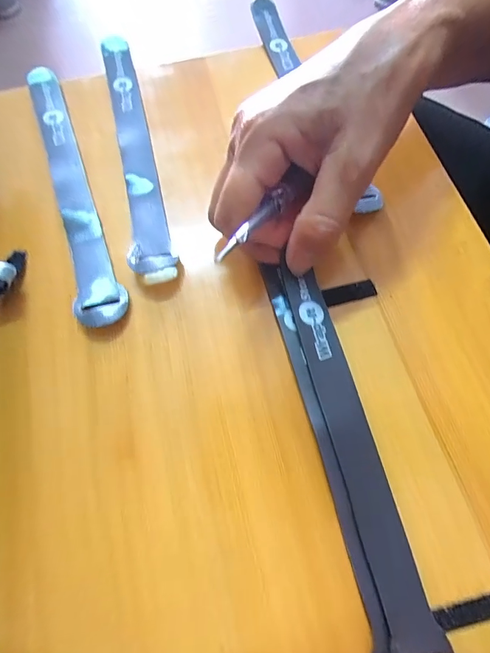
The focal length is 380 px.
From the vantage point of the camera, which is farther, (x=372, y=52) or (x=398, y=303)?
(x=398, y=303)

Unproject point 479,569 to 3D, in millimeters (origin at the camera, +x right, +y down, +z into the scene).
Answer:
(98, 102, 161)

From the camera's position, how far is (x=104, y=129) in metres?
0.25

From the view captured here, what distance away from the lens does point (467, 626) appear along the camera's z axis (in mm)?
152

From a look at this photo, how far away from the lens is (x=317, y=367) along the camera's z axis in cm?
18.4

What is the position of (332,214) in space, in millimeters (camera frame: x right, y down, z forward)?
(39, -50, 170)

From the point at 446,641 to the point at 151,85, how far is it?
0.34m

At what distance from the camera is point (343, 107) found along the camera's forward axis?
160mm

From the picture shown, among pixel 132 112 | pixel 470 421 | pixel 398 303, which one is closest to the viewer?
pixel 470 421

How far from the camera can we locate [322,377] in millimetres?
183

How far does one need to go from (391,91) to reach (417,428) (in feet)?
0.48

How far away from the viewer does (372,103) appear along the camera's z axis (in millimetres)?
159

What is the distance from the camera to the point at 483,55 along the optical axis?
215mm

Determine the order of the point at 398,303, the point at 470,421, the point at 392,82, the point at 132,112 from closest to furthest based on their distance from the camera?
the point at 392,82 < the point at 470,421 < the point at 398,303 < the point at 132,112

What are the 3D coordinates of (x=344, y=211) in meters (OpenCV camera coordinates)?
(0.044, -0.051, 0.170)

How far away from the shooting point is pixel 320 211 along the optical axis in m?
0.17

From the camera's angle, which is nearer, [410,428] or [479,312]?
[410,428]

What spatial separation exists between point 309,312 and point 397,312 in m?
0.05

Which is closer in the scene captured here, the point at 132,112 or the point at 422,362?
the point at 422,362

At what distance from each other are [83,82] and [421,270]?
259mm

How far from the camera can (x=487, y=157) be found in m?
0.37

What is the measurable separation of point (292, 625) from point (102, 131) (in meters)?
0.29

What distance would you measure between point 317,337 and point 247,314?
0.04 meters
